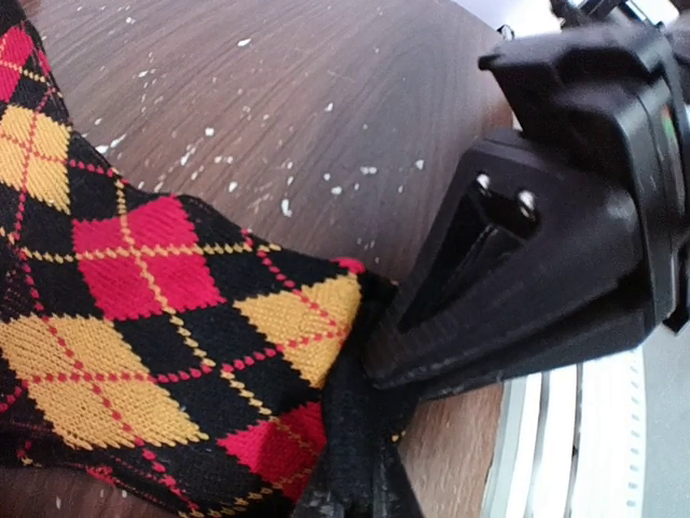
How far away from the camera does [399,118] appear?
0.609ft

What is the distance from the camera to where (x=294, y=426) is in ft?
0.297

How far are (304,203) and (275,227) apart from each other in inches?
0.65

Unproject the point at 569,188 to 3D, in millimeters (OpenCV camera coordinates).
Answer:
(46, -17, 67)

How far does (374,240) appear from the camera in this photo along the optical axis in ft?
0.461

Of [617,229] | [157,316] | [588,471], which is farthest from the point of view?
[588,471]

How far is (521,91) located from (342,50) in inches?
5.97

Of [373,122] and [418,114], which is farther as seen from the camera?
[418,114]

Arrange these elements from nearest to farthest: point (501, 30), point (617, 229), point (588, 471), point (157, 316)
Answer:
point (617, 229) < point (157, 316) < point (588, 471) < point (501, 30)

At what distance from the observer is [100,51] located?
0.403 feet

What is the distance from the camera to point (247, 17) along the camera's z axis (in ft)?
0.578

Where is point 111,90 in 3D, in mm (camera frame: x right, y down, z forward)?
(-104, -76, 117)

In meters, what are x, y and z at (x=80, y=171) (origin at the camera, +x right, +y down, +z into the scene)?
(-0.084, -0.030, 0.087)

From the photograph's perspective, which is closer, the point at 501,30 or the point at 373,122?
the point at 373,122

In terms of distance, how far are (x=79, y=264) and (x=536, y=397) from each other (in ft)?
0.585

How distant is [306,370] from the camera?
0.097m

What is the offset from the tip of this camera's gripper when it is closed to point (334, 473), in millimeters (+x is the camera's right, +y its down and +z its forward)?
(-5, -7, -21)

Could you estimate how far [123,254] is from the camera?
0.084m

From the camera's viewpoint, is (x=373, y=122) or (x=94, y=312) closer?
(x=94, y=312)

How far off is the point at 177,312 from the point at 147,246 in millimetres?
20

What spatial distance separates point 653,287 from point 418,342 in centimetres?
6.4

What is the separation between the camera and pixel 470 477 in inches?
4.45

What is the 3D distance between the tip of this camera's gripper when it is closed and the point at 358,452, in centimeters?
1.8

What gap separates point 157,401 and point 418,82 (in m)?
0.228

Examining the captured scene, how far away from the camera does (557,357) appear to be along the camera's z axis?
8.5cm

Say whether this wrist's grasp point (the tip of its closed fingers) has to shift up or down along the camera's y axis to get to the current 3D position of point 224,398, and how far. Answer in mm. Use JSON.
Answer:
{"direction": "up", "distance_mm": 19}

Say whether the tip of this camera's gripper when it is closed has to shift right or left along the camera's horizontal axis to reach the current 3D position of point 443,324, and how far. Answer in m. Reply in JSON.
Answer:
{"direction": "right", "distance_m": 0.021}
